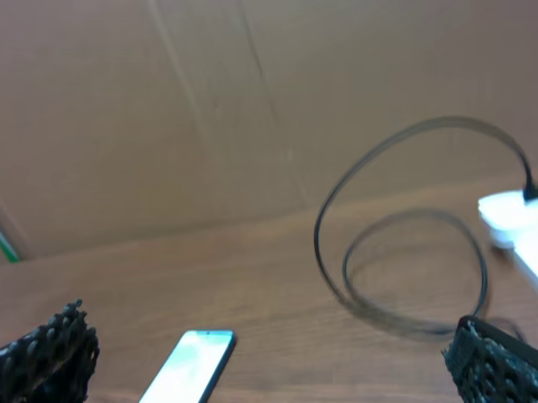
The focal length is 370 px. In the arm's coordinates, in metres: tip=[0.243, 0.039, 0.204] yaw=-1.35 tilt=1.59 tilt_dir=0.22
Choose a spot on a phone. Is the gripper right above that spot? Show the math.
Phone: at (185, 380)
Going straight down, the gripper lands: below the picture
Error right in the picture ≈ -0.170 m
Error up in the picture ≈ 0.196 m
Picture right, in the arm's axes = (cos(yaw), sin(yaw)) = (cos(-1.35), sin(-1.35)) = (0.219, -0.976)
Picture up, in the arm's axes = (-sin(yaw), cos(yaw)) = (0.976, 0.219)
Move = error right * picture right + error up * picture up = -0.170 * (0.219, -0.976) + 0.196 * (0.976, 0.219) = (0.154, 0.209) m
New position = tip + move = (0.243, 0.039) + (0.154, 0.209) = (0.397, 0.248) m
Length of the move = sqrt(0.154^2 + 0.209^2) = 0.260 m
Lined up (within 0.02 m)? 0.260 >= 0.02, so no
